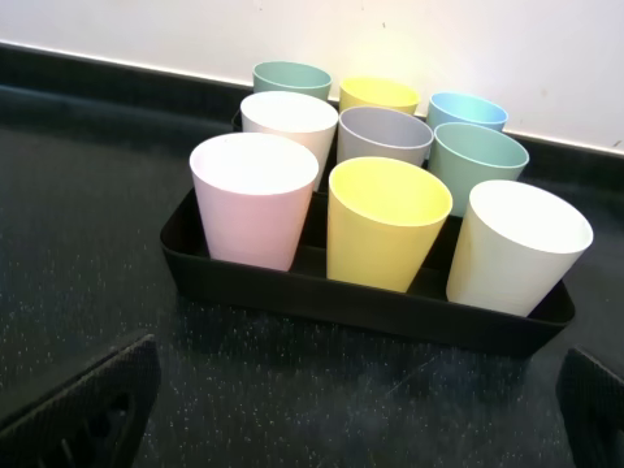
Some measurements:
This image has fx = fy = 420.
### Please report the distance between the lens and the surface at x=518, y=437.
Around 22.4 cm

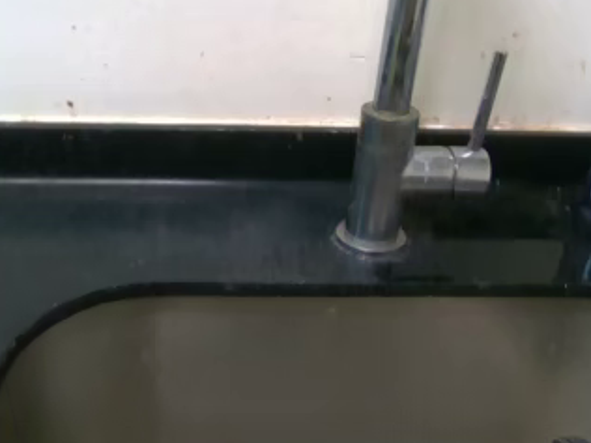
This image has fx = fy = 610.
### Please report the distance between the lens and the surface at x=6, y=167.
Around 48.0 cm

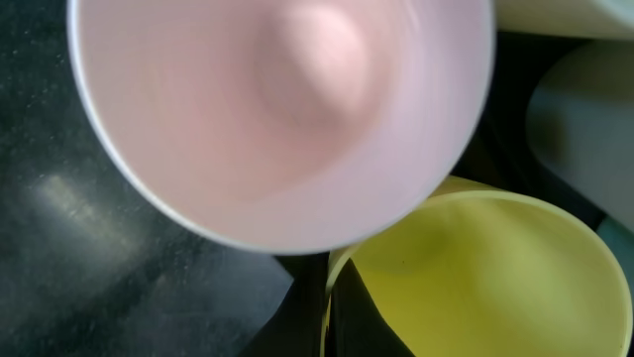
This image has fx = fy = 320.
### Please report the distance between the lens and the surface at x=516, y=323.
Around 10.7 cm

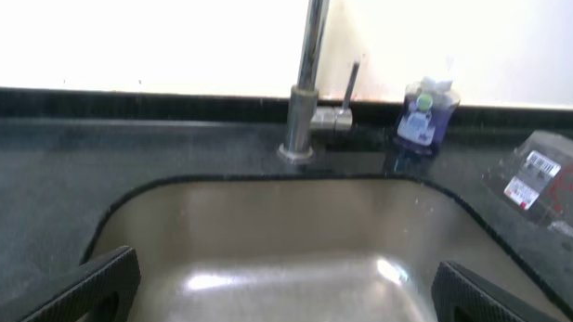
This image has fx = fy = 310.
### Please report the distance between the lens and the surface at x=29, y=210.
Around 30.2 cm

